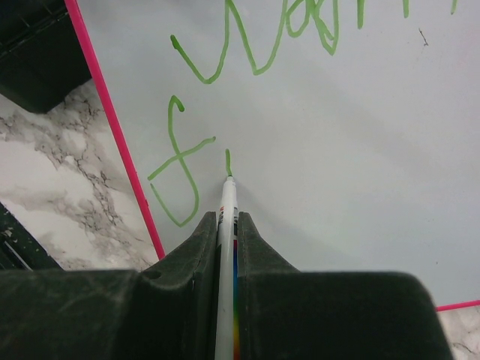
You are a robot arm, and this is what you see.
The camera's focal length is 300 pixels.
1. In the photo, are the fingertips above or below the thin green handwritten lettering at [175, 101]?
below
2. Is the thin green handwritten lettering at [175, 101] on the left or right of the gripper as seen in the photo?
left
